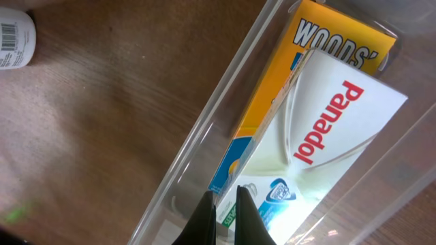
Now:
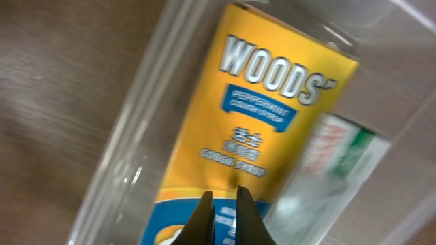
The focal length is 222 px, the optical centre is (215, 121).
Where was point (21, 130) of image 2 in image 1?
[125, 96]
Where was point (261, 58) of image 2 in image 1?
[323, 35]
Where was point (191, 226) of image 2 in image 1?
on the gripper
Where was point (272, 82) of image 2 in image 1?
[330, 52]
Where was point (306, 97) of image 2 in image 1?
[355, 64]
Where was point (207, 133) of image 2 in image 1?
[279, 86]
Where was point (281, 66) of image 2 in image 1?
[337, 41]
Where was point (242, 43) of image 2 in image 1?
[311, 24]
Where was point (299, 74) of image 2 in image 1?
[350, 47]
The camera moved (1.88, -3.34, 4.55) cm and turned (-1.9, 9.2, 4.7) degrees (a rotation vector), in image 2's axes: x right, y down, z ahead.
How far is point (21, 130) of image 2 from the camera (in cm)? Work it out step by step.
Same point in image 1: (125, 96)
Lens distortion: small
Corrected for the turn = (125, 96) rotated by (1.9, -9.2, -4.7) degrees = (77, 96)
Shift in x = 77 − 21 = 56 px
Pixels from centre = 77 − 215 = -138 px
Depth = (focal length × move right − pixels from centre × move ahead) / shift = (222 × 1.88 − (-138) × 4.55) / 56 = (417.36 − (-627.9)) / 56 = 1045.26 / 56 = 18.7 cm
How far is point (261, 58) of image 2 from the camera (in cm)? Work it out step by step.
Same point in image 1: (323, 35)
Lens distortion: small
Corrected for the turn = (323, 35) rotated by (1.9, -9.2, -4.7) degrees = (276, 25)
Shift in y = 25 − 58 = -33 px
Pixels from centre = 25 − 121 = -96 px
Depth = (focal length × move down − pixels from centre × move ahead) / shift = (222 × (-3.34) − (-96) × 4.55) / (-33) = (-741.48 − (-436.8)) / (-33) = -304.68 / (-33) = 9.2 cm
